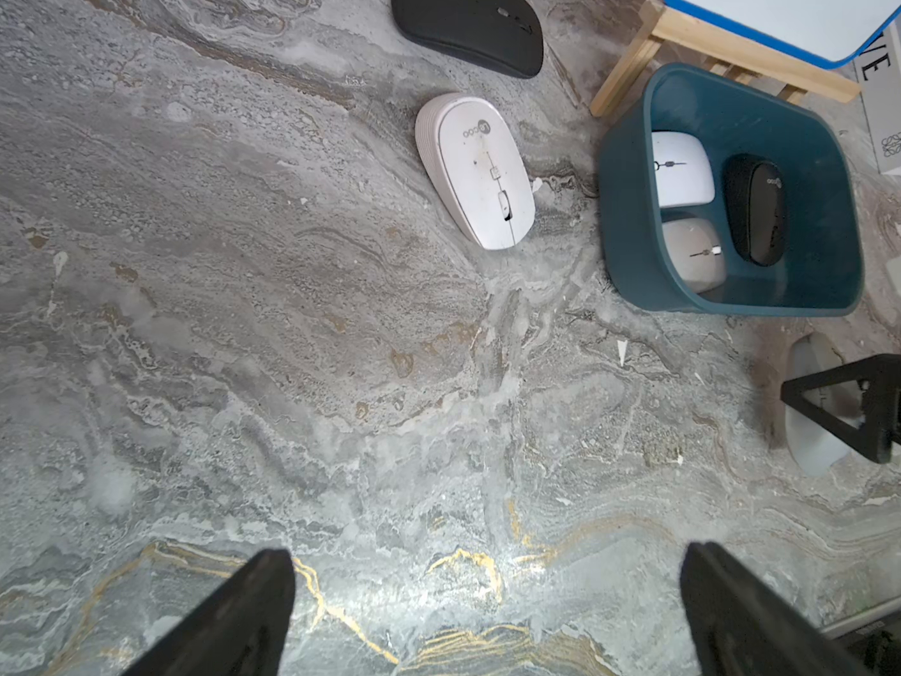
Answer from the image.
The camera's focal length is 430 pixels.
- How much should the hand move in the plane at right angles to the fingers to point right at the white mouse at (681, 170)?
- Right by 149 mm, up by 32 mm
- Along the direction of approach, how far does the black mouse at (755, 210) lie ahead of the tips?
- 308 mm
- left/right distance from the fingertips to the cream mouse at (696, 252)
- Right by 159 mm
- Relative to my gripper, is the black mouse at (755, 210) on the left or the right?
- Right
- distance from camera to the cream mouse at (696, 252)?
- 328 mm
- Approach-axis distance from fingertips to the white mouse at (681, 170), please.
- 280 mm
